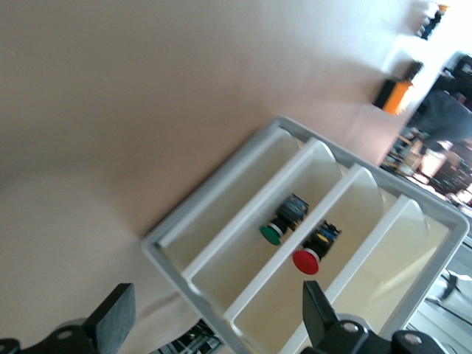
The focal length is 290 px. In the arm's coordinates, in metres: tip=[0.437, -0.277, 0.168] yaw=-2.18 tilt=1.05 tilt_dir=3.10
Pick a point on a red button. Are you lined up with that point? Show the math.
Red button: pixel (313, 249)
Spot straight below the gripper: (86, 140)
Offset right in the image ≈ 0.151 m
Offset up in the image ≈ -0.183 m
Image right, in the arm's axes = (cos(yaw), sin(yaw)) = (cos(-2.18), sin(-2.18)) = (-0.572, -0.820)
Image up, in the arm's axes = (-sin(yaw), cos(yaw)) = (0.820, -0.572)
Move = offset right × image right + offset up × image up = 0.151 × (-0.572, -0.820) + (-0.183) × (0.820, -0.572) = (-0.236, -0.019) m
Target = tip + move = (0.437, -0.277) + (-0.236, -0.019) = (0.201, -0.296) m
Length of the move = √((-0.236)² + (-0.019)²) = 0.237 m
Lined up (within 0.02 m)? 0.237 ≥ 0.02, so no
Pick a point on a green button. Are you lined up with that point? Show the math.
Green button: pixel (282, 220)
Spot straight below the gripper: (86, 140)
Offset right in the image ≈ 0.159 m
Offset up in the image ≈ -0.193 m
Image right, in the arm's axes = (cos(yaw), sin(yaw)) = (cos(-2.18), sin(-2.18)) = (-0.572, -0.820)
Image up, in the arm's axes = (-sin(yaw), cos(yaw)) = (0.820, -0.572)
Move = offset right × image right + offset up × image up = 0.159 × (-0.572, -0.820) + (-0.193) × (0.820, -0.572) = (-0.249, -0.020) m
Target = tip + move = (0.437, -0.277) + (-0.249, -0.020) = (0.188, -0.297) m
Length of the move = √((-0.249)² + (-0.020)²) = 0.250 m
Lined up (within 0.02 m)? 0.250 ≥ 0.02, so no
